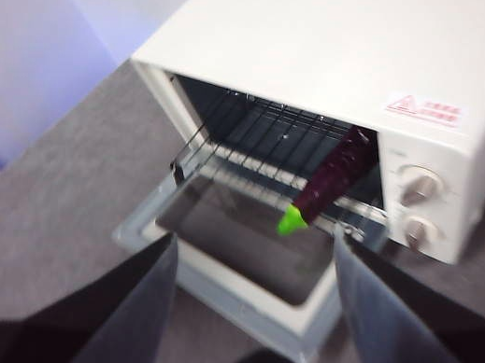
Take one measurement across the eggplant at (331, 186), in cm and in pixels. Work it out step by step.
Real size ≈ 3.5 cm
Endpoints: (315, 172), (342, 195)
Size in the image = √((342 − 315)² + (195 − 172)²) = 35 px
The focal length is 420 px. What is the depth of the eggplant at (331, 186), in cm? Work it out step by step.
Depth = focal length × real size ÷ size in the image = 420 × 3.5 ÷ 35 = 42.0 cm
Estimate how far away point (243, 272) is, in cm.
49.2
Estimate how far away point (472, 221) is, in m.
0.397
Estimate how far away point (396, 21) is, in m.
0.367
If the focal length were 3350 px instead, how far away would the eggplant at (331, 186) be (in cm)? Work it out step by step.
Depth = focal length × real size ÷ size in the image = 3350 × 3.5 ÷ 35 = 335.0 cm
